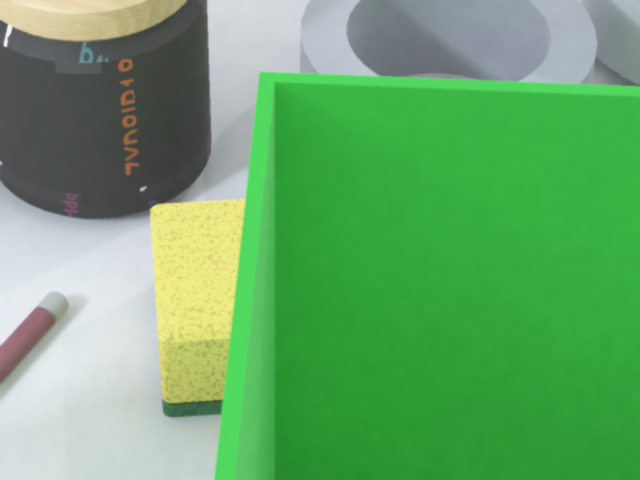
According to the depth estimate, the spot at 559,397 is 534 mm from the camera.
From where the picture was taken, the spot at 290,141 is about 474 mm away.
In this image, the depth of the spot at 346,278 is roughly 506 mm.
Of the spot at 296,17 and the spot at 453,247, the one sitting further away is the spot at 296,17.
